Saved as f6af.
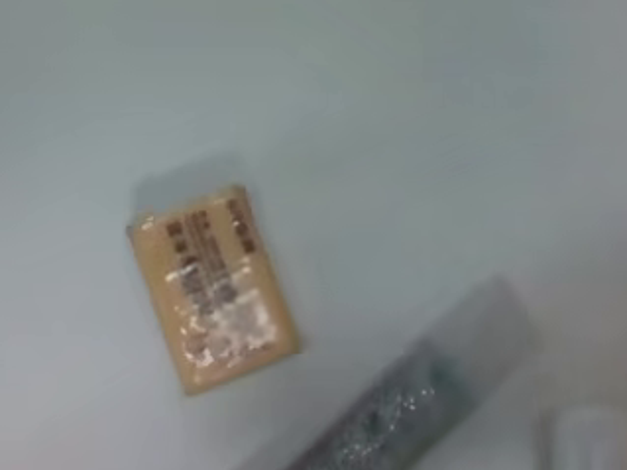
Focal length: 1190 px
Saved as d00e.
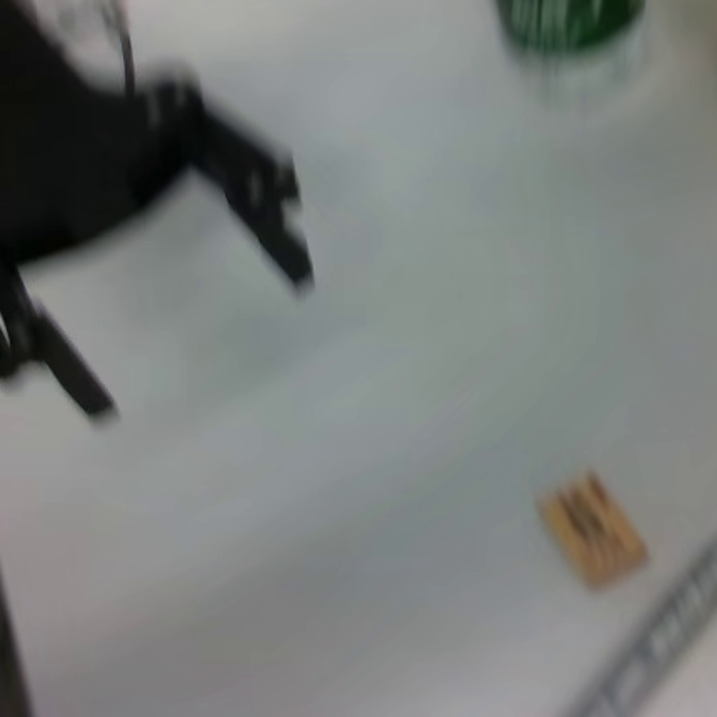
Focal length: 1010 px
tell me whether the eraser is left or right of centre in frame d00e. right
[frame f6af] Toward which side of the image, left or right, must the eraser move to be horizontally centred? right
